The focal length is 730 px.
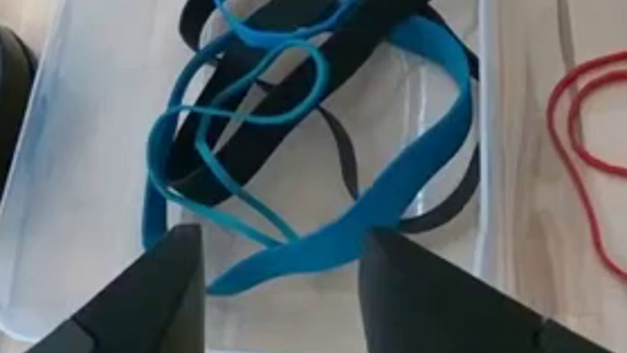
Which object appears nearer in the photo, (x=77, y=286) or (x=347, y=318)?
(x=347, y=318)

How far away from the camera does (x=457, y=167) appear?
9.54 inches

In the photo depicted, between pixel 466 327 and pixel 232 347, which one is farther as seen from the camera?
pixel 232 347

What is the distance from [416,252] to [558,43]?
17.9 cm

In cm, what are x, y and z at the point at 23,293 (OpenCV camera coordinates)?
(-12.3, 5.0, 29.8)

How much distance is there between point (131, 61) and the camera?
1.070 feet

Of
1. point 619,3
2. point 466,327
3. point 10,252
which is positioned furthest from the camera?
point 10,252

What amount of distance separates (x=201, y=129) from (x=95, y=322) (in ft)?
0.612

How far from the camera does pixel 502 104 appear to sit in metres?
0.254

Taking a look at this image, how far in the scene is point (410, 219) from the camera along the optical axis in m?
0.236

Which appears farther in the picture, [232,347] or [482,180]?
[232,347]

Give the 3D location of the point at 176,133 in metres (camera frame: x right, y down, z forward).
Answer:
(-0.051, -0.016, 0.266)

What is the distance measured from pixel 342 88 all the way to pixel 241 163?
0.170ft

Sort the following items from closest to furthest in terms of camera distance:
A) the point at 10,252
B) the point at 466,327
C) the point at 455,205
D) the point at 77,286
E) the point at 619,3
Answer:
the point at 466,327
the point at 455,205
the point at 619,3
the point at 77,286
the point at 10,252

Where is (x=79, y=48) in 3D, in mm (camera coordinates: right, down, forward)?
(-115, -63, 343)

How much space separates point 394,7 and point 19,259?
190 mm

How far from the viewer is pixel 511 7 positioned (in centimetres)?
26.7

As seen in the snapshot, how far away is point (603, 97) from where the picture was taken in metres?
0.243

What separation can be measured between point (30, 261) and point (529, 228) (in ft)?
0.657

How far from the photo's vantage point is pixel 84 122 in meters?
0.323

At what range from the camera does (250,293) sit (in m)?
0.260

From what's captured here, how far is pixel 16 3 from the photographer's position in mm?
375
